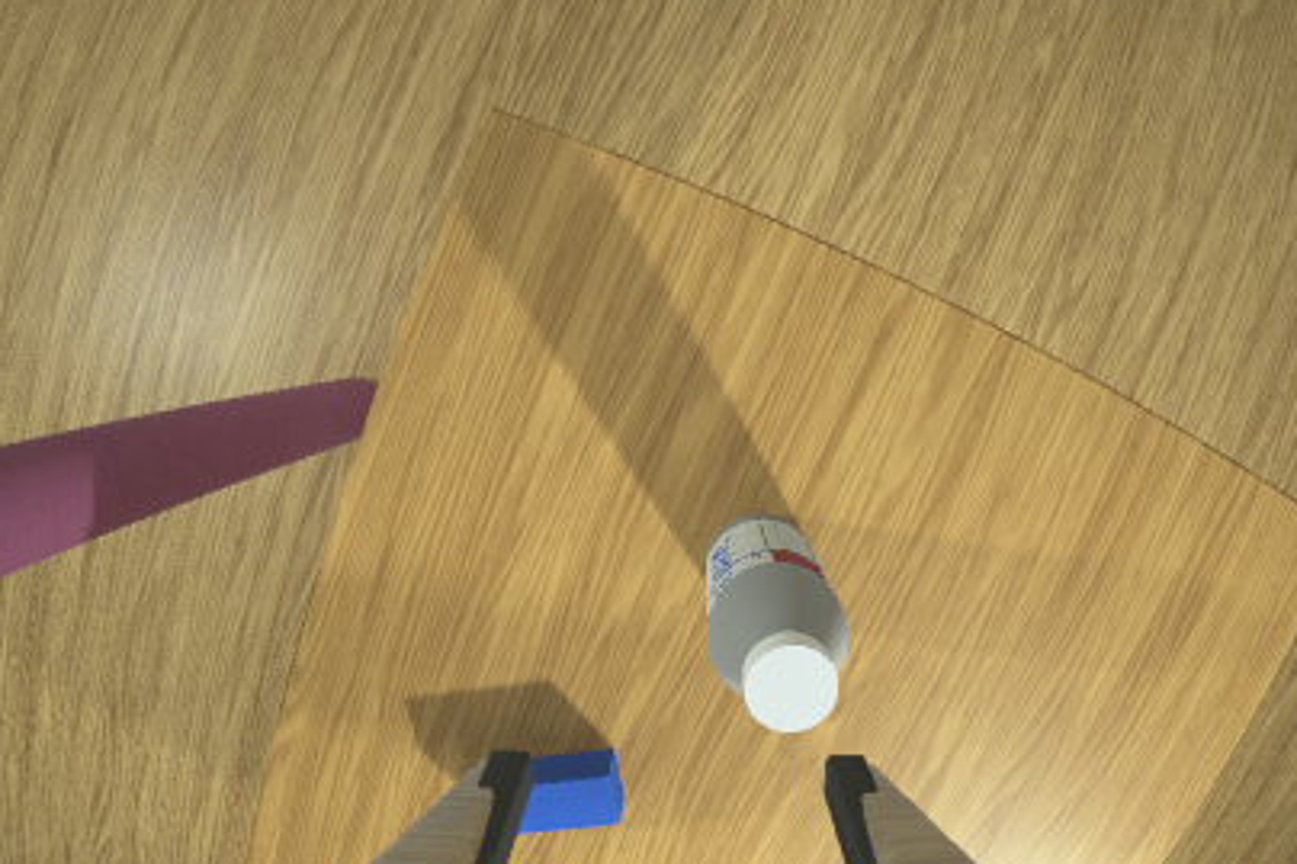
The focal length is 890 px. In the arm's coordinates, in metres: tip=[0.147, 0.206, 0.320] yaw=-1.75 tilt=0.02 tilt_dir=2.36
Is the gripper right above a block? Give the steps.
Block: pixel (573, 791)
Going straight down, the gripper lands at: (689, 497)
Gap right in the image ~ -0.054 m
Gap up in the image ~ -0.140 m
Image right, in the arm's axes = (cos(yaw), sin(yaw)) = (cos(-1.75), sin(-1.75)) = (-0.178, -0.984)
Image up, in the arm's axes = (-sin(yaw), cos(yaw)) = (0.984, -0.178)
Move = gap right * image right + gap up * image up = -0.054 * (-0.178, -0.984) + (-0.140) * (0.984, -0.178) = (-0.128, 0.078) m
Target = tip + move = (0.147, 0.206) + (-0.128, 0.078) = (0.019, 0.284) m
Distance to move = sqrt((-0.128)**2 + 0.078**2) = 0.150 m
Lined up (within 0.02 m)? 0.150 >= 0.02, so no
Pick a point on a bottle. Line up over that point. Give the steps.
Bottle: pixel (775, 621)
Going straight down, the gripper lands at: (689, 497)
Gap right in the image ~ 0.030 m
Gap up in the image ~ -0.017 m
Image right, in the arm's axes = (cos(yaw), sin(yaw)) = (cos(-1.75), sin(-1.75)) = (-0.178, -0.984)
Image up, in the arm's axes = (-sin(yaw), cos(yaw)) = (0.984, -0.178)
Move = gap right * image right + gap up * image up = 0.030 * (-0.178, -0.984) + (-0.017) * (0.984, -0.178) = (-0.022, -0.026) m
Target = tip + move = (0.147, 0.206) + (-0.022, -0.026) = (0.125, 0.180) m
Distance to move = sqrt((-0.022)**2 + (-0.026)**2) = 0.034 m
Lined up before moving (within 0.02 m)? 0.034 >= 0.02, so no
